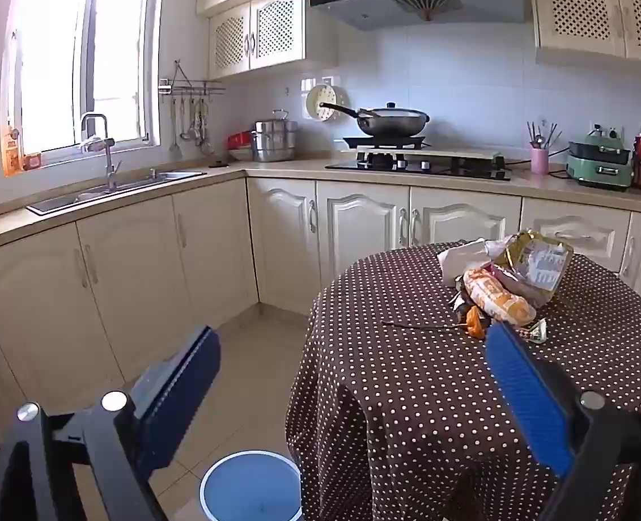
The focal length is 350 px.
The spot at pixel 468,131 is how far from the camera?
Relative to the camera, the spot at pixel 468,131 sits at a depth of 59.4 inches.
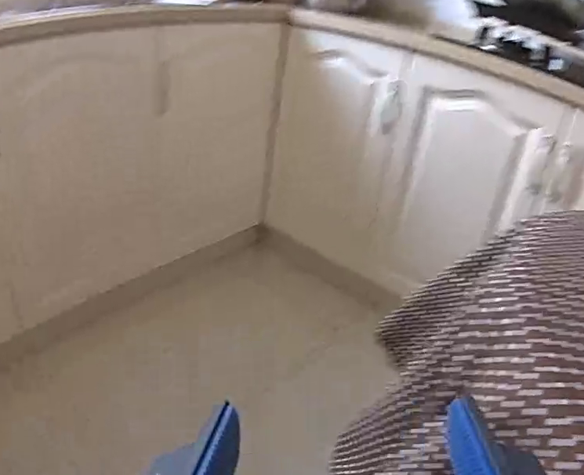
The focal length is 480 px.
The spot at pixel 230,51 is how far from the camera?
Relative to the camera, the spot at pixel 230,51 sits at a depth of 47.6 inches.
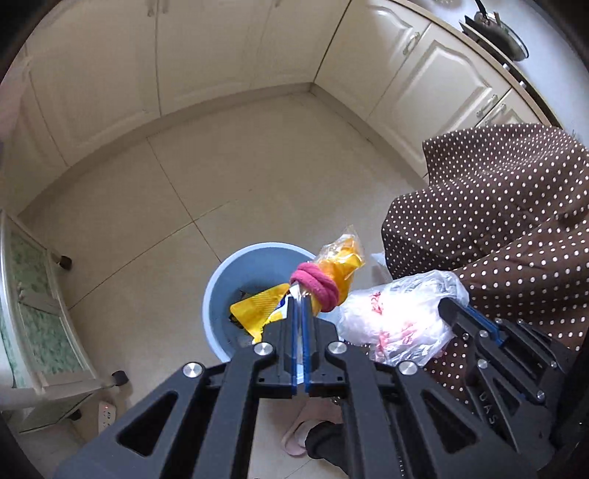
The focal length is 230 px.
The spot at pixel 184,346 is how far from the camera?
Relative to the camera, the spot at pixel 184,346 sits at a depth of 19.9 inches.
